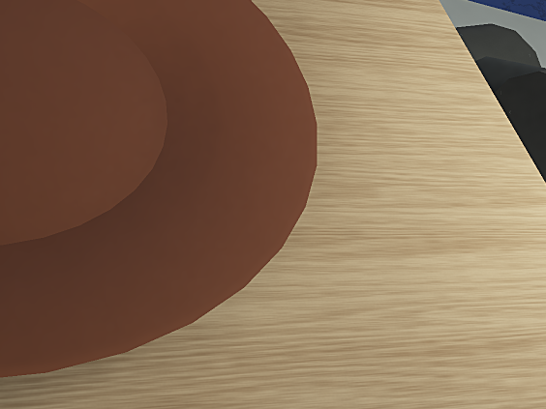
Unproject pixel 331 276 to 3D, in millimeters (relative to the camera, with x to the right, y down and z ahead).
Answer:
(19, 24, 294)

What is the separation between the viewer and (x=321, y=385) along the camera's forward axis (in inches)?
10.35

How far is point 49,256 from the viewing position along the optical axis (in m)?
0.26

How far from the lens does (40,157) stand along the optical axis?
0.29m

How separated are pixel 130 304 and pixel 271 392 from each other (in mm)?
48

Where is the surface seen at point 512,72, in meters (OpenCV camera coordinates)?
(0.147, -0.081, 0.548)

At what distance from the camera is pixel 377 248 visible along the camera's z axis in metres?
0.31

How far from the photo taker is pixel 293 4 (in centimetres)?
40.0

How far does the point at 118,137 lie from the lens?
304mm

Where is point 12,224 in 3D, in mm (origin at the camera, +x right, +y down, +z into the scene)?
(-78, 6, 266)

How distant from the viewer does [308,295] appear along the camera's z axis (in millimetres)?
285

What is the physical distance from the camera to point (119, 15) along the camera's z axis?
349 mm

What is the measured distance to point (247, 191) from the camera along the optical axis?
291 millimetres
